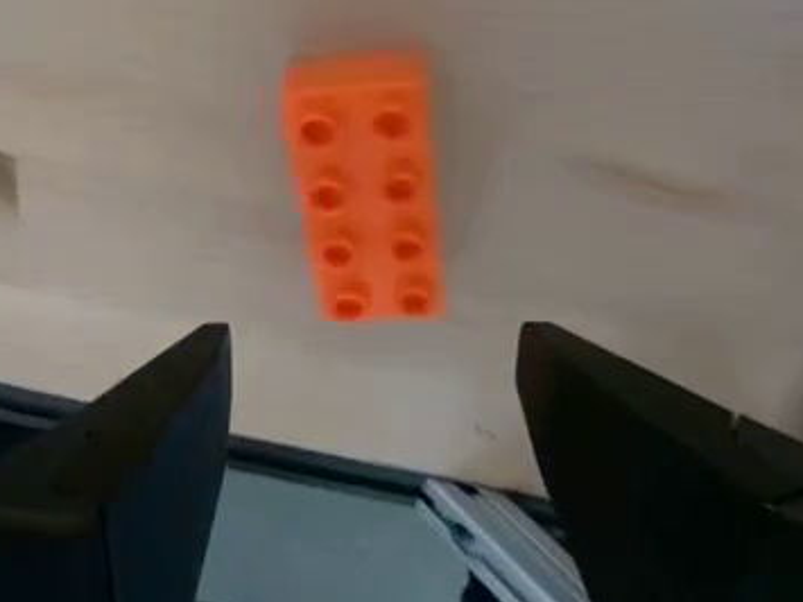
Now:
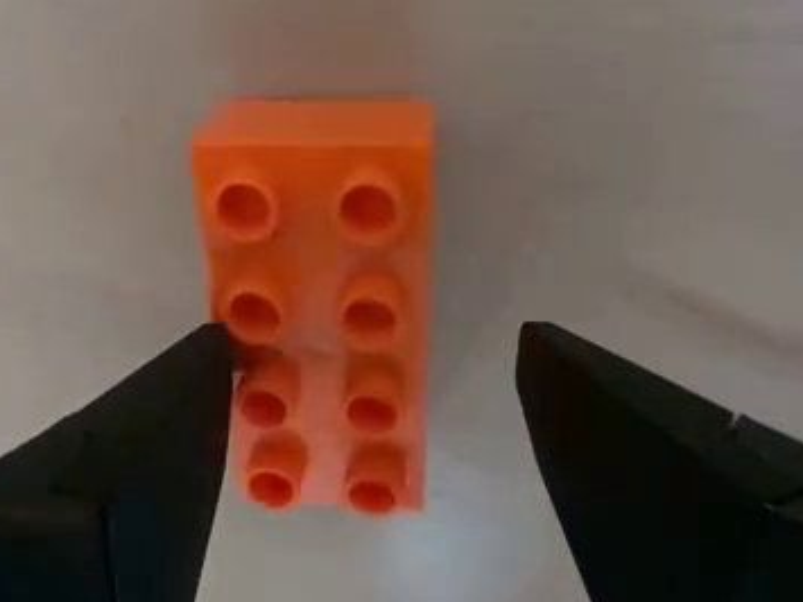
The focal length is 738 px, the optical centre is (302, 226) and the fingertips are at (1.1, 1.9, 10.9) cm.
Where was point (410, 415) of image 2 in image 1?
[432, 251]
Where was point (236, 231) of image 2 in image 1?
[313, 148]
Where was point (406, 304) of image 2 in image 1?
[421, 182]
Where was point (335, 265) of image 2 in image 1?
[376, 162]
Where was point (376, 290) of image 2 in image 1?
[402, 175]
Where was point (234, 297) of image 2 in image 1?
[315, 189]
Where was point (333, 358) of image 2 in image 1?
[380, 220]
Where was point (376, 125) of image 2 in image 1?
[385, 71]
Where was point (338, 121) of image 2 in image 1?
[362, 70]
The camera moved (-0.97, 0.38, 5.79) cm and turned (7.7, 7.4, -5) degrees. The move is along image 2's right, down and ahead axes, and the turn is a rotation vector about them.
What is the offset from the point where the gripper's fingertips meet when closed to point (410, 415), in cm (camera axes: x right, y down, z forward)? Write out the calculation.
In image 1: (432, 251)
Lens distortion: small
Corrected for the turn = (432, 251) rotated by (-7.7, -7.4, 5) degrees = (330, 357)
Disparity in x = 330 - 410 = -80 px
Pixels from centre = 330 - 302 = 28 px
Depth = (focal length × move right - pixels from centre × move ahead) / disparity = (738 × (-0.97) - 28 × 5.79) / (-80) = (-715.86 - 162.12) / (-80) = -877.98 / (-80) = 11.0 cm
Right of the camera = (x - centre x) × depth / focal length = (410 - 302) × 11.0 / 738 = 1.6 cm
Down from the camera = (y - centre y) × depth / focal length = (415 - 226) × 11.0 / 738 = 2.8 cm
Offset = (right, down, depth) - fingertips = (1.6, 2.8, 11.0) - (1.1, 1.9, 10.9) = (0.5, 0.9, 0.1) cm
If I closed now, would that point be between the fingertips? yes
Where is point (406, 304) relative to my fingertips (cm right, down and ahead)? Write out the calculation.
In image 1: (421, 182)
Lens distortion: small
Corrected for the turn = (421, 182) rotated by (-7.7, -7.4, 5) degrees = (324, 288)
Disparity in x = 324 - 406 = -82 px
Pixels from centre = 324 - 302 = 22 px
Depth = (focal length × move right - pixels from centre × move ahead) / disparity = (738 × (-0.97) - 22 × 5.79) / (-82) = (-715.86 - 127.38) / (-82) = -843.24 / (-82) = 10.3 cm
Right of the camera = (x - centre x) × depth / focal length = (406 - 302) × 10.3 / 738 = 1.5 cm
Down from the camera = (y - centre y) × depth / focal length = (304 - 226) × 10.3 / 738 = 1.1 cm
Offset = (right, down, depth) - fingertips = (1.5, 1.1, 10.3) - (1.1, 1.9, 10.9) = (0.4, -0.8, -0.6) cm
If I closed now, would that point be between the fingertips? yes
